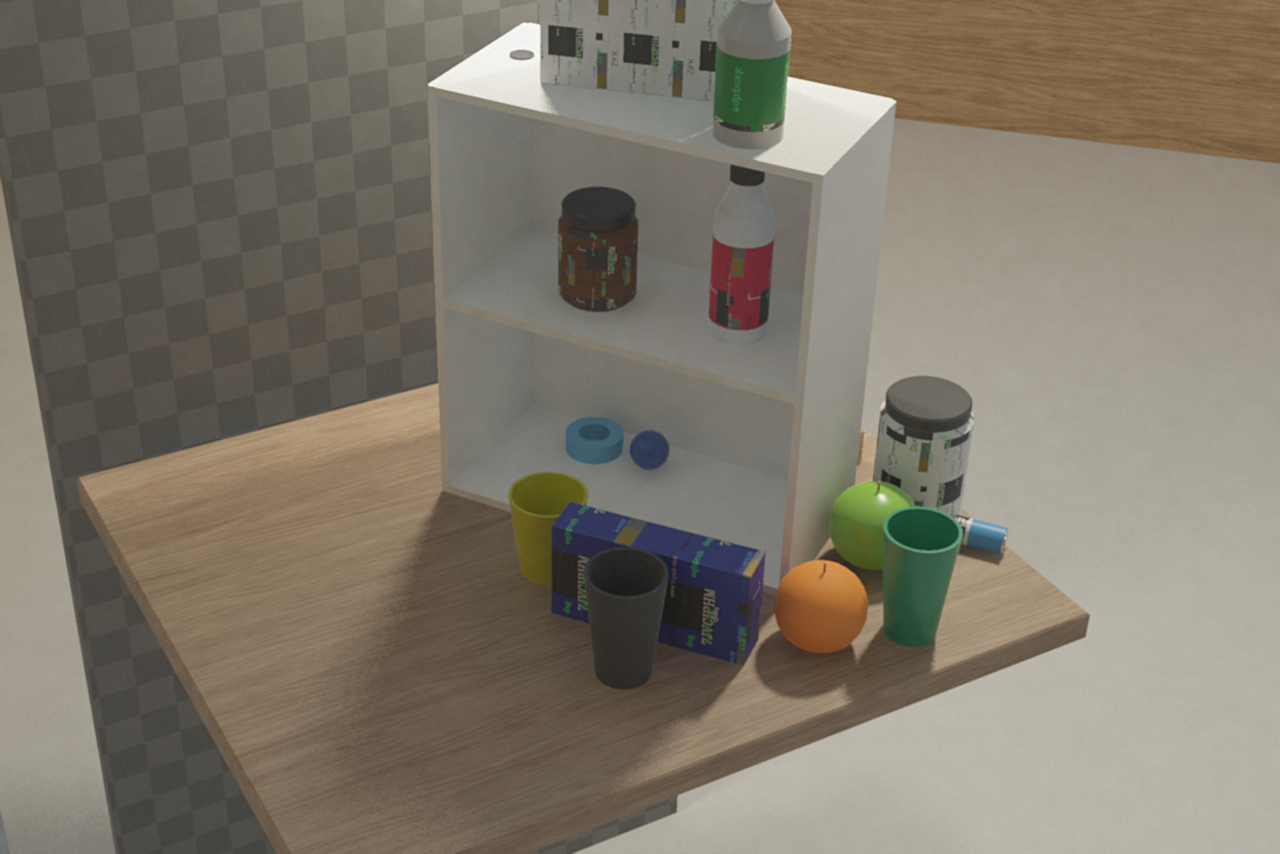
Give me the depth of the coin near (521, 54). Report lengths in m. Answer: 1.68 m
Estimate, in the real 3D scene, the distance from the cup near (539, 517) to the jar near (597, 249). Report lengths in m. Answer: 0.24 m
From the camera, how far is the jar near (597, 249), in m? Answer: 1.68 m
Estimate depth: the cup near (539, 517). Report lengths in m. Answer: 1.68 m
Give me the range from the camera to the spot at pixel (800, 533). Report lengths in m. Answer: 1.71 m
The coin near (521, 54) is how far from the spot at pixel (47, 340), in m? Answer: 0.55 m
